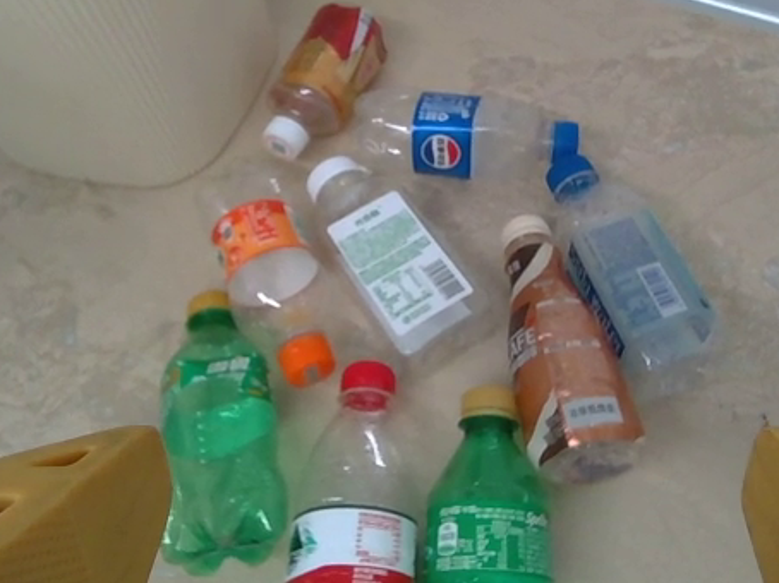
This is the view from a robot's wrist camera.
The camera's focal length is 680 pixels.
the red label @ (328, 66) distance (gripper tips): 0.443 m
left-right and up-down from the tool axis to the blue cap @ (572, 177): right: 0.075 m / down: 0.105 m
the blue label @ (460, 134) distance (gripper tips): 0.372 m
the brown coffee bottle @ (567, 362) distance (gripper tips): 0.265 m
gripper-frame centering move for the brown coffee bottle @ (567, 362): right: 0.057 m / down: 0.152 m
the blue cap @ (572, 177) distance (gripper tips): 0.363 m
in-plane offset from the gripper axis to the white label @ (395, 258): left: 0.038 m / down: 0.139 m
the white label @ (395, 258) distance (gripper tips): 0.325 m
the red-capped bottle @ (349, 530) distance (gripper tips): 0.243 m
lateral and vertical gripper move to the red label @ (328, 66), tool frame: left: 0.097 m / down: 0.054 m
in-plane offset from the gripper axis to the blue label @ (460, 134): right: 0.001 m / down: 0.084 m
